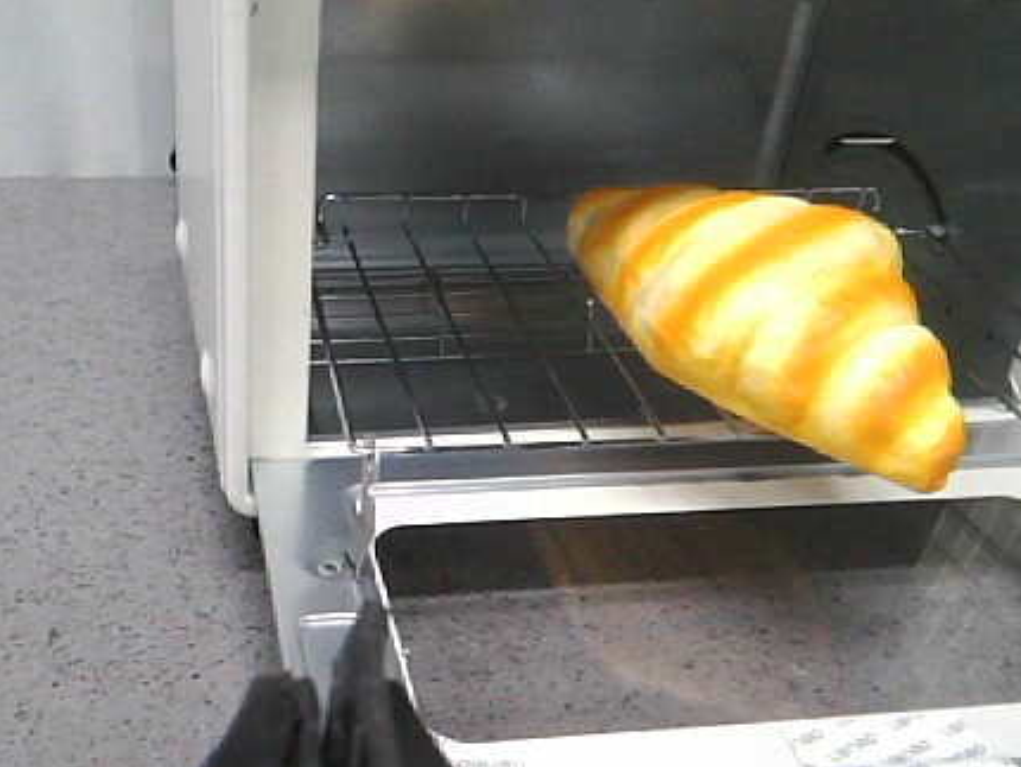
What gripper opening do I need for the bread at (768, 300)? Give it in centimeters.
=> Maybe 6.7cm.
